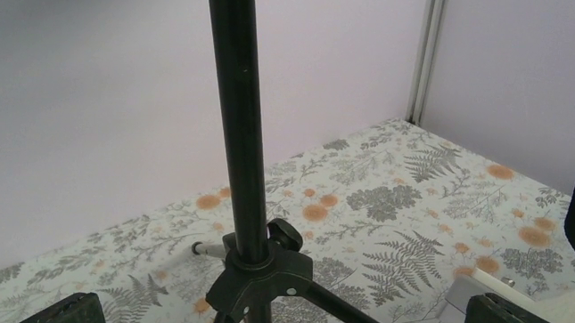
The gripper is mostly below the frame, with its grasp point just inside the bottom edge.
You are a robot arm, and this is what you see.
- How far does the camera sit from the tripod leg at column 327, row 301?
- 254 millimetres
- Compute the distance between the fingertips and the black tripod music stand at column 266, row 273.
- 139 millimetres
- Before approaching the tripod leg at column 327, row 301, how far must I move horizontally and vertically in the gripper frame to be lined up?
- right 29 millimetres and down 111 millimetres
